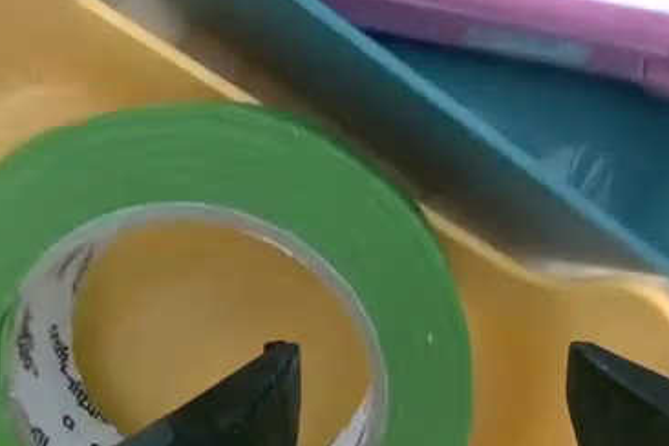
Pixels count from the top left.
Vertical TCP aim correction toward the pink stapler (wrist cam) ... up
sideways offset of the green tape roll from fingertips ... left: 4.4 cm
left or right from the fingertips to the pink stapler ... right
camera range to the pink stapler ... 16.3 cm
estimated depth of the green tape roll ... 11.4 cm
